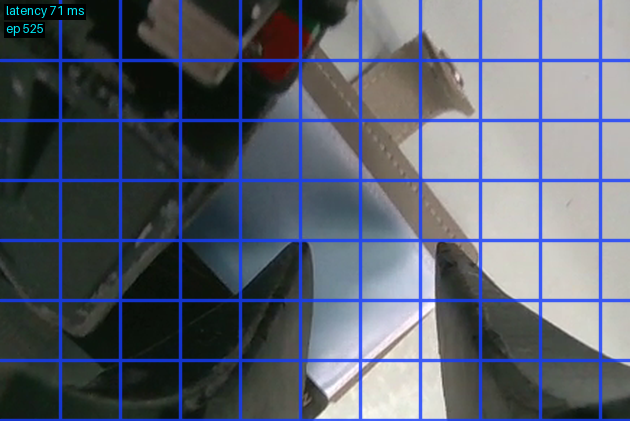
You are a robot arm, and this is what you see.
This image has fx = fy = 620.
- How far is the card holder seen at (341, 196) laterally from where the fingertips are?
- Left 0.8 centimeters.
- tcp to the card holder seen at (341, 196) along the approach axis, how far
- 1.7 centimeters.
